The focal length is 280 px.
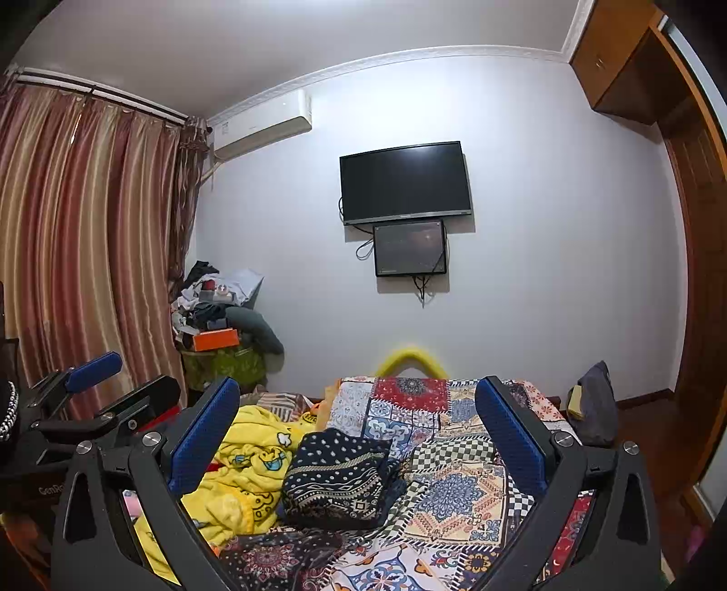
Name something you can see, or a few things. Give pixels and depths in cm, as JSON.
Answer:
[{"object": "garment", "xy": [337, 483], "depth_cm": 43.7}]

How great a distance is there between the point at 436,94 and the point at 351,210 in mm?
957

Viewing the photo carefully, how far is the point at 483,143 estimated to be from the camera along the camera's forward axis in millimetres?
1314

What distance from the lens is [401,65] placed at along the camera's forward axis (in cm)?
138.6

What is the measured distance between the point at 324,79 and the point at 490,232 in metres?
1.569

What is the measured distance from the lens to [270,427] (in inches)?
25.64

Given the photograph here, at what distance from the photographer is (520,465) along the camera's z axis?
0.071 m

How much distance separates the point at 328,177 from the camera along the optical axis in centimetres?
163.7

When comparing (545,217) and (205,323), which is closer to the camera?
(545,217)

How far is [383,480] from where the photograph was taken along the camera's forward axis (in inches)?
17.39

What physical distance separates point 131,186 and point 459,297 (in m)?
2.220

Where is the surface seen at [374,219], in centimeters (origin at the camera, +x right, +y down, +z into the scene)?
(10.9, -44.1, 149.4)

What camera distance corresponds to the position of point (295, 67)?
1.447m

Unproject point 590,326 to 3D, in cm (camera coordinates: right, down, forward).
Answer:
(137.9, 15.2, 120.6)

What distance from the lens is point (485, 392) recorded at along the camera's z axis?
0.104 metres

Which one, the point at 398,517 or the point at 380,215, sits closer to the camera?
the point at 398,517

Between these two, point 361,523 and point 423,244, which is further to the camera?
point 423,244

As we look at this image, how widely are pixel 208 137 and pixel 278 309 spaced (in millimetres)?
1644
